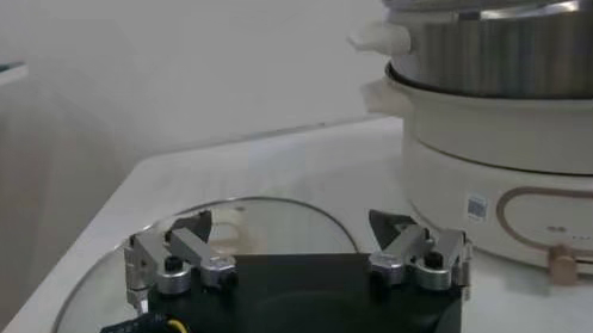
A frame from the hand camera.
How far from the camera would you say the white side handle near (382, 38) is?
The white side handle near (382, 38) sits about 34.0 cm away.
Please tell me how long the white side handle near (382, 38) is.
My estimate is 5.3 cm.
